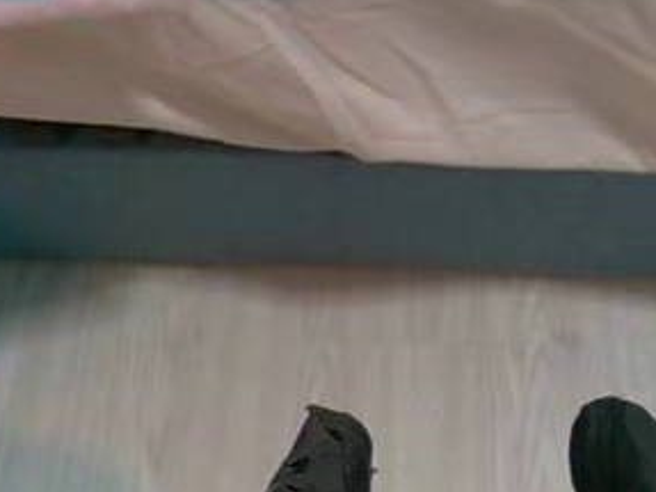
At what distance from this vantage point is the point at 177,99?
0.570 m

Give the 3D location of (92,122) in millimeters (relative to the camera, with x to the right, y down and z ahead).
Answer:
(-152, -78, 617)

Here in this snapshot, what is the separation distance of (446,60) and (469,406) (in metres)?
0.325

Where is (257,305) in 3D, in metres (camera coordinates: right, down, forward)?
(-0.063, 0.053, 0.811)

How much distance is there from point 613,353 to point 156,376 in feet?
1.265

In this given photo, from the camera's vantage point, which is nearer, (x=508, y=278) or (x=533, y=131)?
(x=533, y=131)

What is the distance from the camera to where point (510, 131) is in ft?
1.854

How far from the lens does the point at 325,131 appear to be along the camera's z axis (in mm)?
565

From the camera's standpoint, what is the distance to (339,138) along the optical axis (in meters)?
0.568

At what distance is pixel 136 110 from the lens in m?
0.591

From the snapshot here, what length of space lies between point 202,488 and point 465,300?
10.66 inches

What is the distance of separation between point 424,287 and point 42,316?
13.32 inches

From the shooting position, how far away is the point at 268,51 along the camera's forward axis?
0.528 metres

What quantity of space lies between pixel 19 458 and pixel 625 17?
22.55 inches

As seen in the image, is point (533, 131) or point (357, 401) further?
point (357, 401)

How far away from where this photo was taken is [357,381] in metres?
0.768

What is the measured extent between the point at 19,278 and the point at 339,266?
292 mm

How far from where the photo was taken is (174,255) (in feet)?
2.719

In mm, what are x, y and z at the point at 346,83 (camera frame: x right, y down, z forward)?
(10, -91, 540)

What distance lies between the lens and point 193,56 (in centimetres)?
53.5
